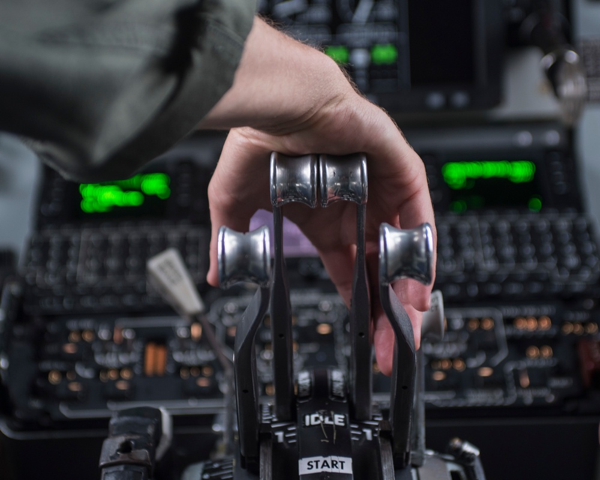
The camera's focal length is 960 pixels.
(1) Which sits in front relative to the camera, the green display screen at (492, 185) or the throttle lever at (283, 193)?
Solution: The throttle lever.
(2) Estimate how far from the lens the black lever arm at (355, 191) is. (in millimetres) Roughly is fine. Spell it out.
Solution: Four hundred sixty-seven millimetres.
